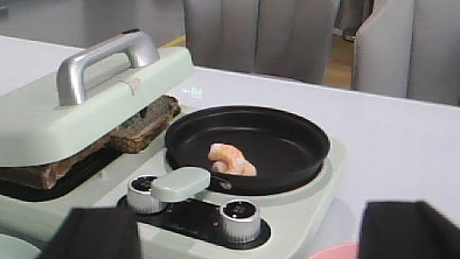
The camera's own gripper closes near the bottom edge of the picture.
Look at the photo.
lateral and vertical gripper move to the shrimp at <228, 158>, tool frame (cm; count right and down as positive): (-1.3, 17.7)
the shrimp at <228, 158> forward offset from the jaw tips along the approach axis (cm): 38.1
